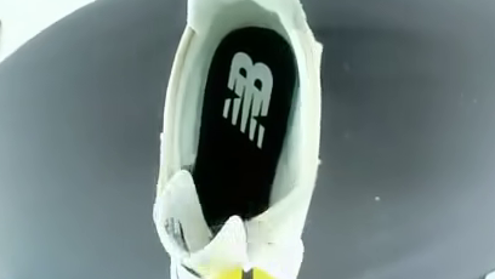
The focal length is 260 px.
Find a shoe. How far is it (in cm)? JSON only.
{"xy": [242, 121], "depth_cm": 16.6}
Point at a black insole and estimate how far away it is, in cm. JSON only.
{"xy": [252, 73], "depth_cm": 15.6}
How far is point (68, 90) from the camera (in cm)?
20.9
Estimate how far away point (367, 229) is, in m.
0.222
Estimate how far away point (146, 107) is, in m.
0.208
